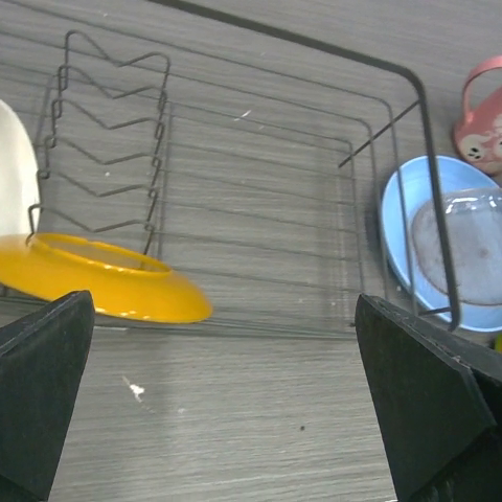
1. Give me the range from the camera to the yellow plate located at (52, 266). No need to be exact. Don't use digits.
Twenty-four centimetres.
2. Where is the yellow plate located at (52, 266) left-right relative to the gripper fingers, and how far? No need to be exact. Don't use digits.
Left by nine centimetres.
